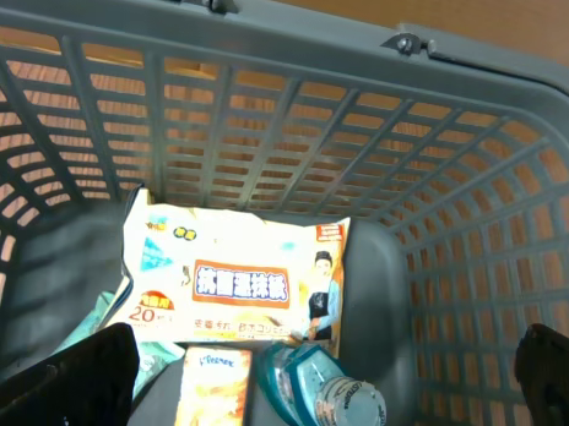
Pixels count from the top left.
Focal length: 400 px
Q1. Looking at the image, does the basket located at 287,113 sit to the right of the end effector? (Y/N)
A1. N

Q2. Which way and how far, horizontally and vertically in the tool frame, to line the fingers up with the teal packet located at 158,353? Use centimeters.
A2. The sideways and vertical offset from the gripper's axis to the teal packet located at 158,353 is 13.5 cm left and 17.8 cm down.

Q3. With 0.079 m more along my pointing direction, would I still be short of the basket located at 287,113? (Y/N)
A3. Y

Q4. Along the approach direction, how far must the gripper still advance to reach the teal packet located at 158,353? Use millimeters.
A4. Looks like 167 mm.

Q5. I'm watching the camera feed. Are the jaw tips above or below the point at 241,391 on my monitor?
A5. In the shot, the jaw tips are above the point at 241,391.

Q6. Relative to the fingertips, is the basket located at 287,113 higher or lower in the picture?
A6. In the picture, the basket located at 287,113 appears higher than the fingertips.

